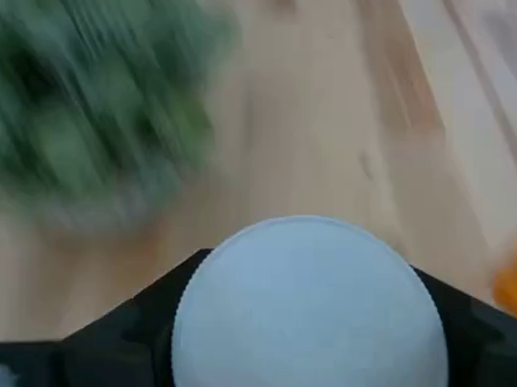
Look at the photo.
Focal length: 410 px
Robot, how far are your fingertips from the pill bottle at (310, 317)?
approx. 4.1 centimeters
